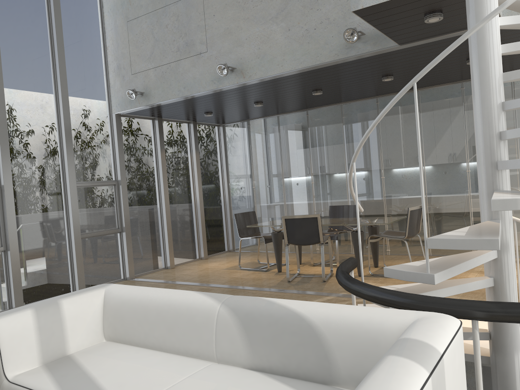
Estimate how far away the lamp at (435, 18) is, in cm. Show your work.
Endpoints: (424, 19), (443, 15)
True size ~ 16.8 cm
Size in the image = sqrt((443 - 424)**2 + (19 - 15)**2) = 19 px
Focal length ~ 450 px
Distance = focal length * true size / size in the image = 450 * 16.8 / 19 = 397.9 cm
